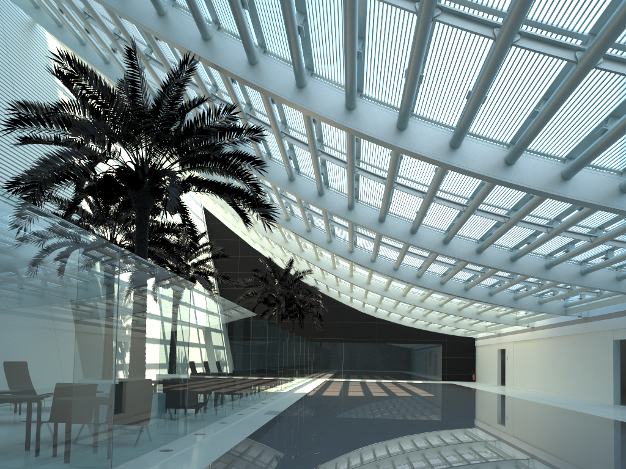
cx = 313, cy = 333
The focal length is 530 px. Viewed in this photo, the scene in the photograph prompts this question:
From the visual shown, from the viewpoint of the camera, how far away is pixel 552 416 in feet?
47.4

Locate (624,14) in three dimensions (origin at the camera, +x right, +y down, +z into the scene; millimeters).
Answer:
(2981, -3058, 5100)

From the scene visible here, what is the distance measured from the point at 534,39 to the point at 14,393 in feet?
21.5

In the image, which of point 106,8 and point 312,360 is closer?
point 106,8

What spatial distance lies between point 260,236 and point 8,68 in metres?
17.8

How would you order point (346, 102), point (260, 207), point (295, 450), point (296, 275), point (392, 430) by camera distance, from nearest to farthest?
point (295, 450), point (346, 102), point (260, 207), point (392, 430), point (296, 275)

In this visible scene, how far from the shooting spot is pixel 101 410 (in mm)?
6028

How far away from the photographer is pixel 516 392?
25564 mm

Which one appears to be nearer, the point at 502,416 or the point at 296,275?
the point at 502,416

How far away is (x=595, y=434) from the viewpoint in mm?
10760

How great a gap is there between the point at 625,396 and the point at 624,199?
18.8 meters

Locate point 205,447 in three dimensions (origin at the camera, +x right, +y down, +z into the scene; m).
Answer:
(-1.63, 1.73, 8.11)

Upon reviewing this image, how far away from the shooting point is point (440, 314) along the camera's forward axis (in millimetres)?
32988

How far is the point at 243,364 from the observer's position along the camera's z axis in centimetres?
1381

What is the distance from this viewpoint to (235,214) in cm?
2797

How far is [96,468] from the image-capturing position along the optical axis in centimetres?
593

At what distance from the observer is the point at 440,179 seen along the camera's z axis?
10607 millimetres

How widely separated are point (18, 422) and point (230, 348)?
791 cm

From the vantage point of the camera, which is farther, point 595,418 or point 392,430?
point 595,418

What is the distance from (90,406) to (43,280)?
5.15ft

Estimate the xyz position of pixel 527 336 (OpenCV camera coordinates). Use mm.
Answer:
(11068, 134, 27530)

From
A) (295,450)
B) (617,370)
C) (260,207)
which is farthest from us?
(617,370)

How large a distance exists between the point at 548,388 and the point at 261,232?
16005 mm
